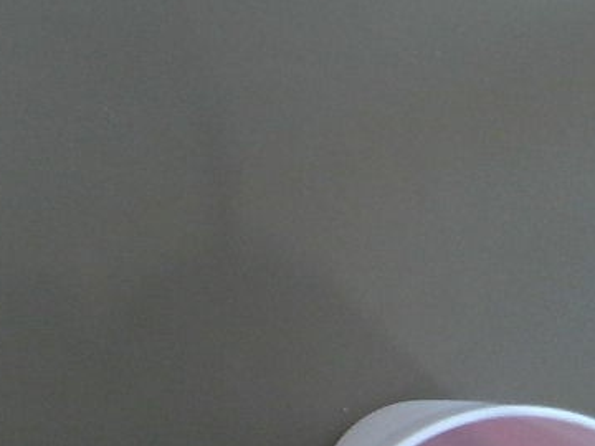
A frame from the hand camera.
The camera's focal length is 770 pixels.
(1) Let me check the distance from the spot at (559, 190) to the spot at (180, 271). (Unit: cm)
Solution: Approximately 11.1 centimetres
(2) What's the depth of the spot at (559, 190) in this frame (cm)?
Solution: Approximately 22.4 centimetres
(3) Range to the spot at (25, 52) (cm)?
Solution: Approximately 21.7 centimetres
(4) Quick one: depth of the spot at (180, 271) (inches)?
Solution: Approximately 8.4 inches
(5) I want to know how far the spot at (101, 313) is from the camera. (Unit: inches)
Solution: Approximately 8.3 inches
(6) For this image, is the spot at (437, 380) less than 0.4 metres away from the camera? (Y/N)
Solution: Y
